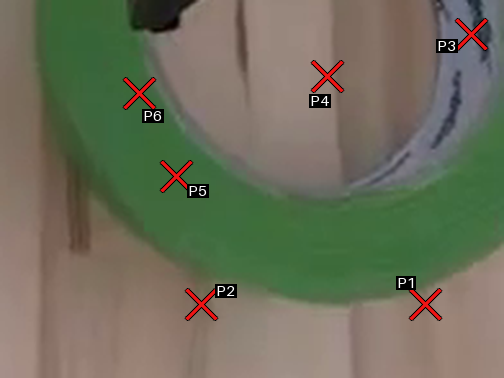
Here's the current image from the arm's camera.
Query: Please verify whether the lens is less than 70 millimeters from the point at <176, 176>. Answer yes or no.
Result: No.
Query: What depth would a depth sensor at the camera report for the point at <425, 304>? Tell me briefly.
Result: I'd estimate 206 millimeters.
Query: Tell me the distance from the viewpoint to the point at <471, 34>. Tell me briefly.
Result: Roughly 199 millimeters from the viewpoint.
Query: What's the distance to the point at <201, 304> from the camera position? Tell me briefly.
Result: About 189 millimeters.
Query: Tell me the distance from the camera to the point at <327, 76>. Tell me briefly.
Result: It's 201 millimeters away.
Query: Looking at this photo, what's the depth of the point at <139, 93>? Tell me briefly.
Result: About 163 millimeters.
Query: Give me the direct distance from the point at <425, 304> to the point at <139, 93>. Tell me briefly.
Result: 86 millimeters or so.
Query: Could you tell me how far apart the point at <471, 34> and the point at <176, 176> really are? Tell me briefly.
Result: Somewhere around 79 millimeters.
